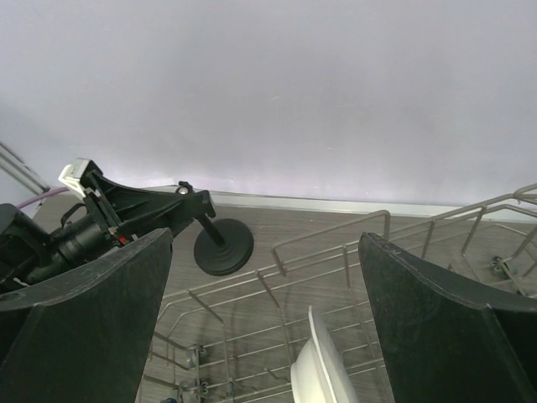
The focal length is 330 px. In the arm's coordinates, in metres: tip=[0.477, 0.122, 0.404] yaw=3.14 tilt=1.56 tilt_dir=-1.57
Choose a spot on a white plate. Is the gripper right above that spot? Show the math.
White plate: pixel (320, 378)
Spot straight below the gripper: (311, 350)
Error right in the image: about 0.007 m
Error up in the image: about -0.025 m
Image right, in the arm's axes = (cos(yaw), sin(yaw)) = (cos(3.14), sin(3.14)) = (-1.000, 0.002)
Image up, in the arm's axes = (-sin(yaw), cos(yaw)) = (-0.002, -1.000)
Move = error right * image right + error up * image up = 0.007 * (-1.000, 0.002) + (-0.025) * (-0.002, -1.000) = (-0.007, 0.025) m
New position = tip + move = (0.477, 0.122) + (-0.007, 0.025) = (0.470, 0.147) m
Distance to move = sqrt((-0.007)^2 + 0.025^2) = 0.026 m
Lined up (within 0.02 m)? 0.026 >= 0.02, so no
